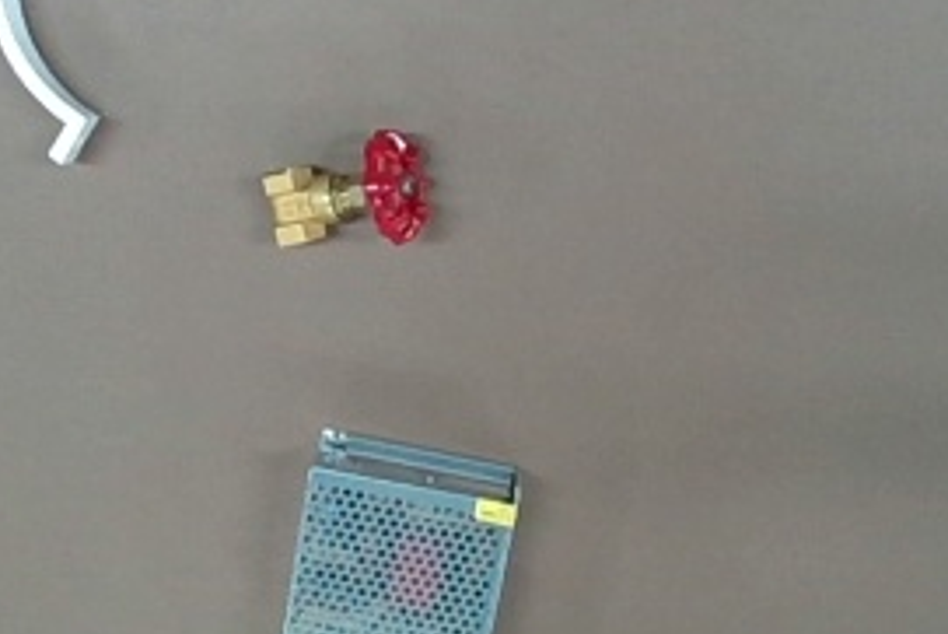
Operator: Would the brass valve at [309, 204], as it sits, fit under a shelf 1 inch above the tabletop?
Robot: No
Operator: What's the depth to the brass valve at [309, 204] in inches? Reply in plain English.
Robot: Looking through the camera, the brass valve at [309, 204] is about 24.6 inches away.
